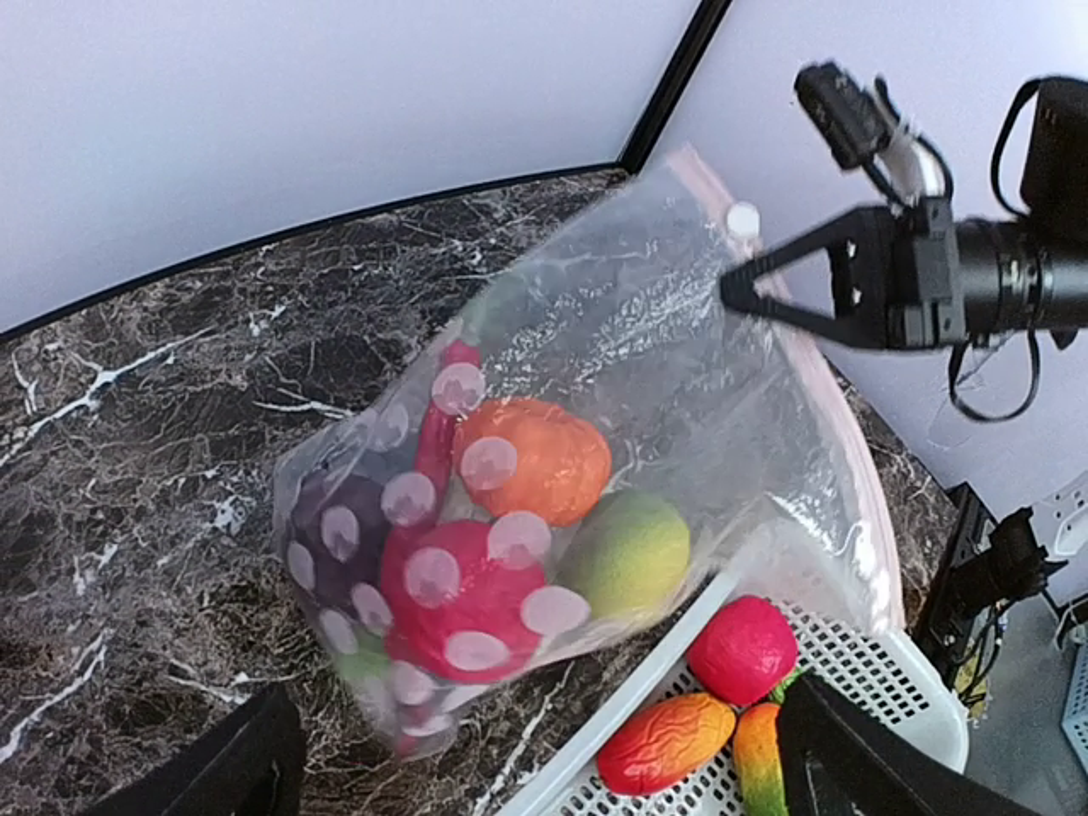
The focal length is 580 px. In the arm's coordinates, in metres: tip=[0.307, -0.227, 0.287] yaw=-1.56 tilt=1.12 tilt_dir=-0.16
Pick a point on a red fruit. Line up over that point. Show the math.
Red fruit: pixel (742, 655)
Spot straight below the gripper: (388, 774)
Offset right in the picture ~ 0.214 m
Offset up in the picture ~ 0.073 m
Picture right, in the arm's axes = (cos(yaw), sin(yaw)) = (cos(-1.56), sin(-1.56)) = (0.011, -1.000)
Picture up, in the arm's axes = (-sin(yaw), cos(yaw)) = (1.000, 0.011)
Move = offset right * picture right + offset up * picture up = 0.214 * (0.011, -1.000) + 0.073 * (1.000, 0.011) = (0.075, -0.213) m
New position = tip + move = (0.307, -0.227) + (0.075, -0.213) = (0.382, -0.440) m
Length of the move = sqrt(0.075**2 + (-0.213)**2) = 0.226 m
Already lined up (within 0.02 m)? 0.226 >= 0.02, so no
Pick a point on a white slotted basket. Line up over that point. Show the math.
White slotted basket: pixel (881, 672)
Spot straight below the gripper: (388, 774)
Offset right in the picture ~ 0.340 m
Offset up in the picture ~ 0.049 m
Picture right, in the arm's axes = (cos(yaw), sin(yaw)) = (cos(-1.56), sin(-1.56)) = (0.011, -1.000)
Picture up, in the arm's axes = (-sin(yaw), cos(yaw)) = (1.000, 0.011)
Move = offset right * picture right + offset up * picture up = 0.340 * (0.011, -1.000) + 0.049 * (1.000, 0.011) = (0.053, -0.339) m
New position = tip + move = (0.307, -0.227) + (0.053, -0.339) = (0.360, -0.566) m
Length of the move = sqrt(0.053**2 + (-0.339)**2) = 0.343 m
Already lined up (within 0.02 m)? 0.343 >= 0.02, so no
